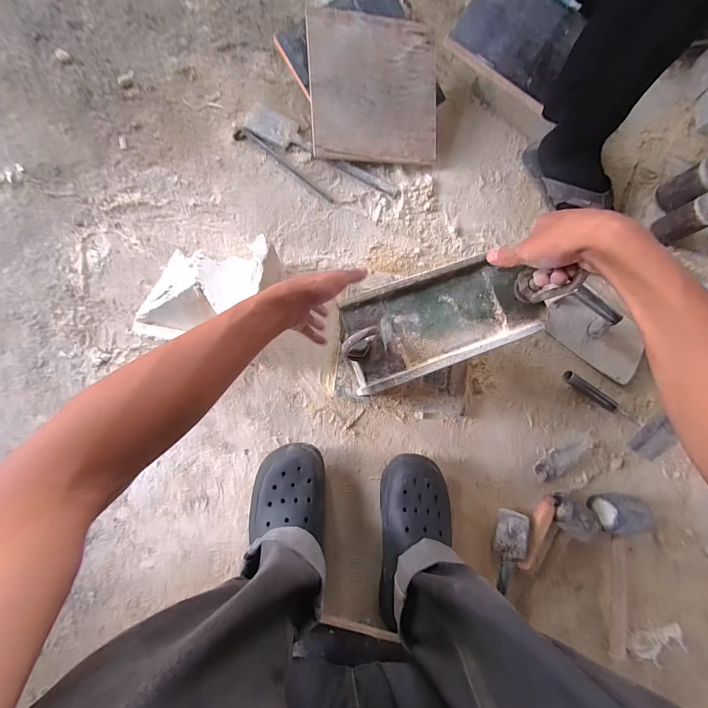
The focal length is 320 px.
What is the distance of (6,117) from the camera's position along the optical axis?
61.8 centimetres

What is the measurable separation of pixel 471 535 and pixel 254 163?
0.821 meters

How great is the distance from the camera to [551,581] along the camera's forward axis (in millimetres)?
598

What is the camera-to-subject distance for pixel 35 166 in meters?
0.618

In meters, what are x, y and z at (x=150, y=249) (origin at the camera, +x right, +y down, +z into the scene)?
(-0.381, -0.197, 0.618)

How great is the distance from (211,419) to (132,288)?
286 millimetres

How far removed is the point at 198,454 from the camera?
22.07 inches

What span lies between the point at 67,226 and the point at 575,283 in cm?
82.5

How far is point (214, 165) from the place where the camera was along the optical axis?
64.3 centimetres

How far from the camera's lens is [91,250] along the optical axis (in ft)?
2.009

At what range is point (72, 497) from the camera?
189 mm

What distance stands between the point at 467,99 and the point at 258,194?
50.9cm

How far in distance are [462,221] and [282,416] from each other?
0.536m

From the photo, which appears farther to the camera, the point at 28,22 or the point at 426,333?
the point at 28,22

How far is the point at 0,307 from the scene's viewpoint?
0.582m

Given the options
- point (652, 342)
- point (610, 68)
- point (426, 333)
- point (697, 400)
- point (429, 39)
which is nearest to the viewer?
point (697, 400)

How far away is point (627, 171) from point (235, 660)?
41.56 inches

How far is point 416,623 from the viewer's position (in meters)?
0.417

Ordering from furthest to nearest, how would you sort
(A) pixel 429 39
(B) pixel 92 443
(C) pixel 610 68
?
(A) pixel 429 39
(C) pixel 610 68
(B) pixel 92 443

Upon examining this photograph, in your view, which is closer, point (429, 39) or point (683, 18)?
point (683, 18)

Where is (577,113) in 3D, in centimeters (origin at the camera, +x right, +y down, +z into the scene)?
(39.3, -42.0, 56.5)

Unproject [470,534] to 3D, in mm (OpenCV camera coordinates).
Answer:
(213, 330, 585)
